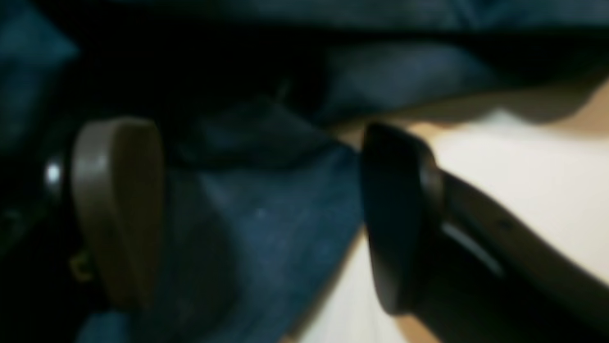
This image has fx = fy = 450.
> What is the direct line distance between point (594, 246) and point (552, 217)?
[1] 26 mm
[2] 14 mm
[2] 14 mm
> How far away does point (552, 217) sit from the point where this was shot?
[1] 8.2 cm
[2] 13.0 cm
[2] 13.0 cm
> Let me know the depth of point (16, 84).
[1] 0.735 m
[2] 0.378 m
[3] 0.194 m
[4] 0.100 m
[4] 0.100 m
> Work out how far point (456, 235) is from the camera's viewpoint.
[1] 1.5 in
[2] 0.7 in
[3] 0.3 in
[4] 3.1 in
[4] 3.1 in
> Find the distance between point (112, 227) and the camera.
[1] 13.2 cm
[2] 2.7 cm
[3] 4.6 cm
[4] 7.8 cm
[4] 7.8 cm
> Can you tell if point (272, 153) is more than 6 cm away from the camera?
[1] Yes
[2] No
[1] Yes
